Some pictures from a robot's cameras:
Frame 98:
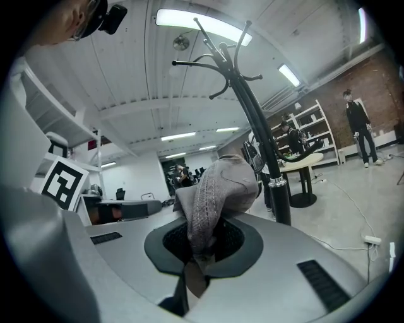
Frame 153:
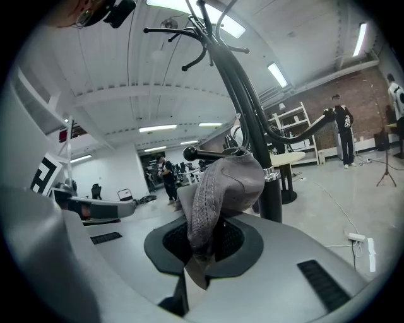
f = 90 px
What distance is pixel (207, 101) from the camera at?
2.78 metres
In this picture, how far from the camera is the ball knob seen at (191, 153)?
0.13 metres
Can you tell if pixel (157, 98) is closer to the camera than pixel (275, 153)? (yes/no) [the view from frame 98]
No
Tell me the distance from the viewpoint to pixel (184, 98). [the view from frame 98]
2.03 metres
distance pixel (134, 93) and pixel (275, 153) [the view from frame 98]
2.42 metres
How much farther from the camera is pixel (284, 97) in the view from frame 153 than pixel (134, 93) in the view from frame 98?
1.05 metres
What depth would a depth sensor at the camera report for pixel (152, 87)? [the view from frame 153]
1.42 metres
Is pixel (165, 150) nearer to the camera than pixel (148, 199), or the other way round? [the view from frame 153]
Pixel (148, 199)
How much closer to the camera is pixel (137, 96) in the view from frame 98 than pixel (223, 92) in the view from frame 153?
0.99 metres
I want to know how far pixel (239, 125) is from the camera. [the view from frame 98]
4.60 metres
